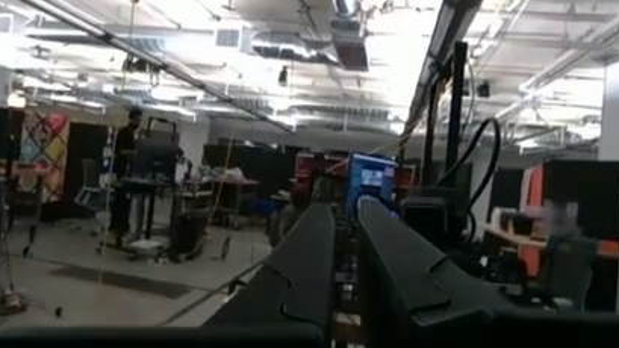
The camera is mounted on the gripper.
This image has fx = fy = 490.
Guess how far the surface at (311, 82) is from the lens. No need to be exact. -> 5.6 m
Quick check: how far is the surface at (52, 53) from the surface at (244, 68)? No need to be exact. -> 2.2 m
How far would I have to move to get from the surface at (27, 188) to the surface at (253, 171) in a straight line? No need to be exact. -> 2.4 m
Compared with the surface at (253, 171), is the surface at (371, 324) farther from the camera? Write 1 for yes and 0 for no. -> 0
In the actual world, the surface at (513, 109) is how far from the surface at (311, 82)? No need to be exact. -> 2.2 m
